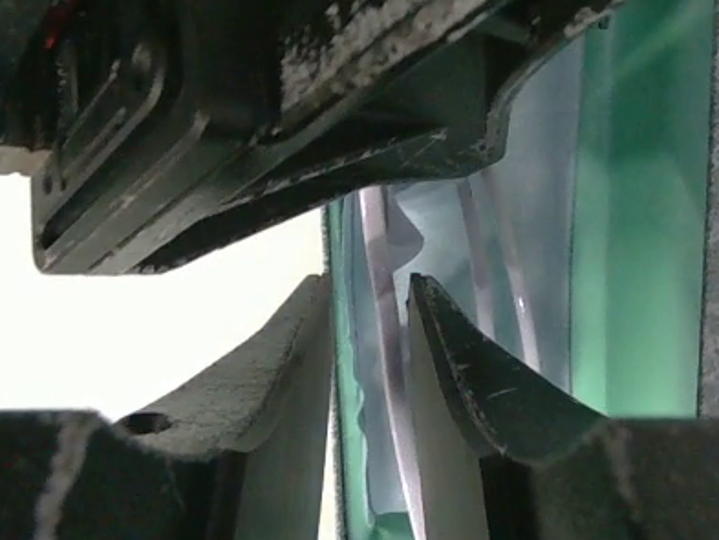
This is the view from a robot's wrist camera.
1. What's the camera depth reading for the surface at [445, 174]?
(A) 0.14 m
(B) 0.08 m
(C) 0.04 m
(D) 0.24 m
A
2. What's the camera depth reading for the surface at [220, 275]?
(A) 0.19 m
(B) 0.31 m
A
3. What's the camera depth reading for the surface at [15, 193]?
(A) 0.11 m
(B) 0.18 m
B
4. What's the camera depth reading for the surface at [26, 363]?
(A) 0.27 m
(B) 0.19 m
B
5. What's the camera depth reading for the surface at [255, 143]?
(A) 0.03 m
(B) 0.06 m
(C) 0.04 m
B
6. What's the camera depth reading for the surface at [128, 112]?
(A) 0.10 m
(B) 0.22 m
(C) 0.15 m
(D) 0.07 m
D
